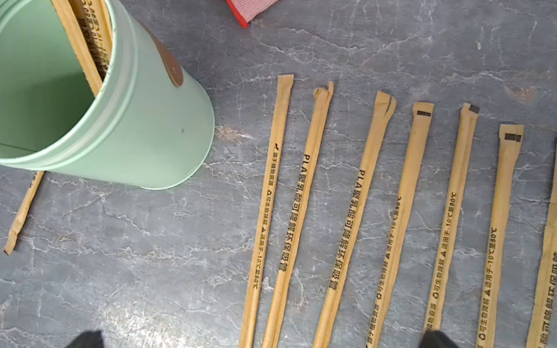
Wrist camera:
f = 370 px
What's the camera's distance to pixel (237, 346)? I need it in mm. 299mm.
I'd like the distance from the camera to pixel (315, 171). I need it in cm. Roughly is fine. 31cm.
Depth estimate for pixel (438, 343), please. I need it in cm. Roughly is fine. 9cm.
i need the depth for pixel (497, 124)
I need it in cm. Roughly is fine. 29cm.
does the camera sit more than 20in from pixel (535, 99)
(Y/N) N.
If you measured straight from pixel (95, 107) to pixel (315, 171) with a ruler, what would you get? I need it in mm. 184mm.
